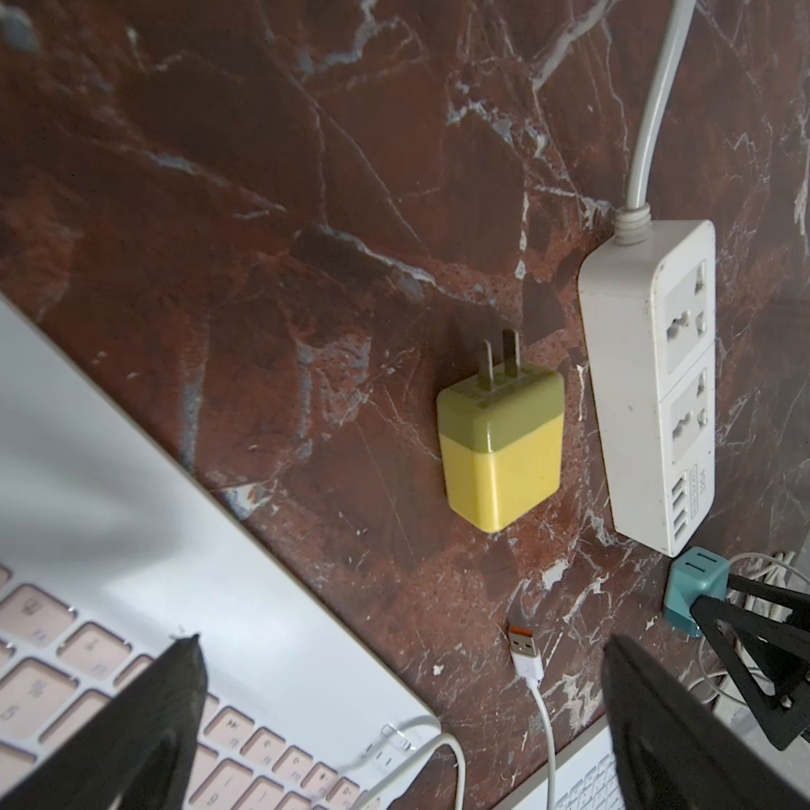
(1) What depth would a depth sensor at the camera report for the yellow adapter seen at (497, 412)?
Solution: 5.6 inches.
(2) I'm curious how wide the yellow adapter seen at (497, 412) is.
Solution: 1.7 inches.
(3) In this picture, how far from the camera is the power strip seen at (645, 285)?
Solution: 6.6 inches.
